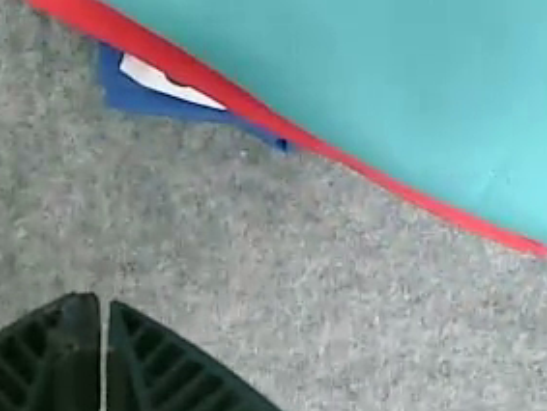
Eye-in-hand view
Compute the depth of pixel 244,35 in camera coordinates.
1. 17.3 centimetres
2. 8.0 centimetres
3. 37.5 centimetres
1
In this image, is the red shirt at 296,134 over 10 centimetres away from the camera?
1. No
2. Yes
2
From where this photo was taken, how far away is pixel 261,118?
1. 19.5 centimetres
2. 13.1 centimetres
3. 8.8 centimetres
1
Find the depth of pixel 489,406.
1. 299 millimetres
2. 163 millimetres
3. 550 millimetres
1
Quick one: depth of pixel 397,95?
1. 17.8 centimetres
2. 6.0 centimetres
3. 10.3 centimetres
1
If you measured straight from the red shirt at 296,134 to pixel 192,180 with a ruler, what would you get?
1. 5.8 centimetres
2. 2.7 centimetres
1
